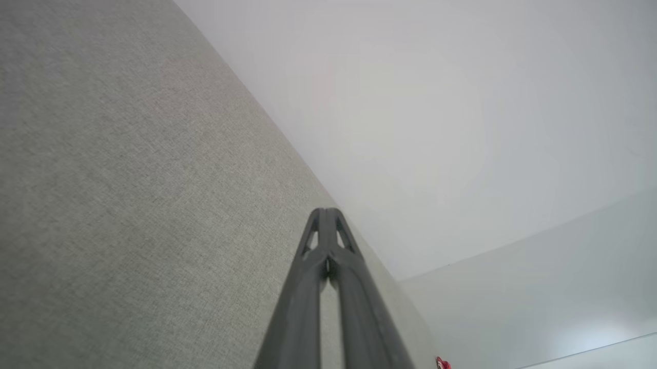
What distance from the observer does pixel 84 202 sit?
0.14m

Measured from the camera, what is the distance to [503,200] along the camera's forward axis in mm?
659

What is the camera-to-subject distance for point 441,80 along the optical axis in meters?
0.51

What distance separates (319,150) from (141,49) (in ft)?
1.37

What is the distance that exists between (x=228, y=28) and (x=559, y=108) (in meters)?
0.70

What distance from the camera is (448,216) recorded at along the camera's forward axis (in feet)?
2.32

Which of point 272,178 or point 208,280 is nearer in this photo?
point 208,280

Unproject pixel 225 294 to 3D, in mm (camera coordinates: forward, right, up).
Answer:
(186, -76, -90)

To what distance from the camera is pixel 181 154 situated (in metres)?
0.21

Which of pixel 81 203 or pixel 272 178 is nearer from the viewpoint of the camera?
pixel 81 203

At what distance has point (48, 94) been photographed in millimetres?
152

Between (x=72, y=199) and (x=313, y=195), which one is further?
(x=313, y=195)

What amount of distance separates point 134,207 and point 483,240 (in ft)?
2.82

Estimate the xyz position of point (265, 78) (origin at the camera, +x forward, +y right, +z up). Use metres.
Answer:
(0.540, -0.130, 0.209)

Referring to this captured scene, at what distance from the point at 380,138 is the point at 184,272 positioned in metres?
0.51

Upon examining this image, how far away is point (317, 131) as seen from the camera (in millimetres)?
599

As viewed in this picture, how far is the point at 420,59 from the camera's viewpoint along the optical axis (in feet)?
1.63

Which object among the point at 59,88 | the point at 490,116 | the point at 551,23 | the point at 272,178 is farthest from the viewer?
the point at 490,116

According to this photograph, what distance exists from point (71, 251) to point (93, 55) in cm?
16.2

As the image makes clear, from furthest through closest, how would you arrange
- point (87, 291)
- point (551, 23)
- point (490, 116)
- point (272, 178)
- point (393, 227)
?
point (393, 227), point (490, 116), point (551, 23), point (272, 178), point (87, 291)

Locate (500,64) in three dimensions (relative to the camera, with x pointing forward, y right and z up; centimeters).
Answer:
(47.4, 33.9, 21.4)

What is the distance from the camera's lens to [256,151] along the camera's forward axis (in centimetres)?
32.0

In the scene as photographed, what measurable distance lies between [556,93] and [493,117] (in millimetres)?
120
